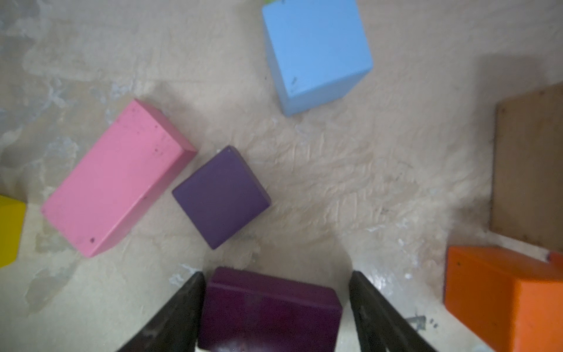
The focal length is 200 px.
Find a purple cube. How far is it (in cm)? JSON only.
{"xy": [220, 197], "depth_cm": 8.4}
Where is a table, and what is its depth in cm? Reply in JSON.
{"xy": [335, 183], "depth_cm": 9.8}
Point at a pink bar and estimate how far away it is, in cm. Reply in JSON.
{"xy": [115, 179], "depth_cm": 8.3}
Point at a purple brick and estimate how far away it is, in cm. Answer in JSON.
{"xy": [268, 307], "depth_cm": 8.3}
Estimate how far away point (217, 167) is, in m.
0.083
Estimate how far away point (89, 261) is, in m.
0.100
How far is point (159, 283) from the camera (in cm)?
10.0
